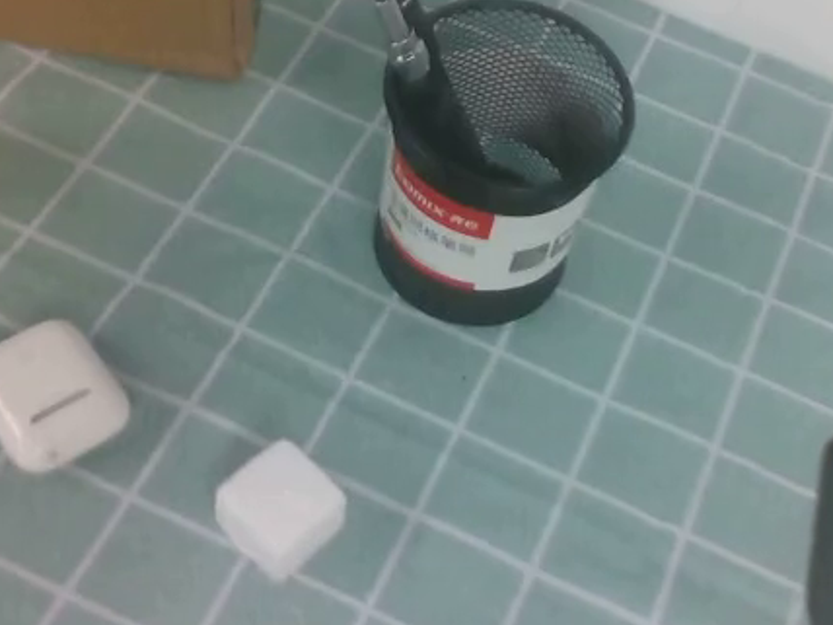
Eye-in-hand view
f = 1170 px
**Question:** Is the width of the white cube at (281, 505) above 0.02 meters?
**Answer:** Yes.

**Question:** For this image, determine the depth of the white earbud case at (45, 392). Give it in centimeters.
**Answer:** 44.8 centimeters.

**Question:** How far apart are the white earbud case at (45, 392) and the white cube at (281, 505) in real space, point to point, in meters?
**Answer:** 0.099 meters.

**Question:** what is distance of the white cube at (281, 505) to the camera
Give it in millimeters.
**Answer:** 446 millimeters.

